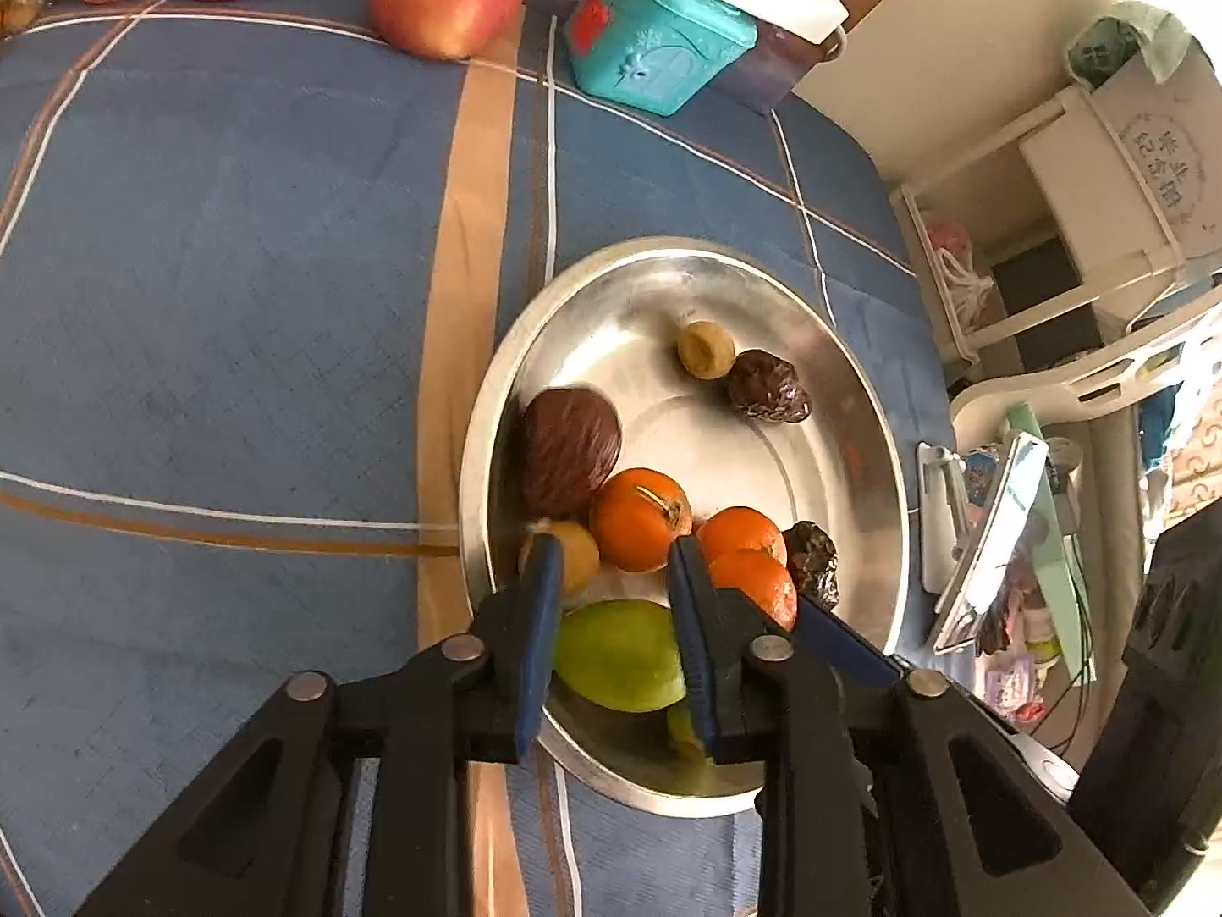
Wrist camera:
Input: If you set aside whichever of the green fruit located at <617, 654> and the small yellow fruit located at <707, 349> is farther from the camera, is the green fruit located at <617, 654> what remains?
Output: yes
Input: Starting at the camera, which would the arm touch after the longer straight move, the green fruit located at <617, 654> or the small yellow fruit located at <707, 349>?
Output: the small yellow fruit
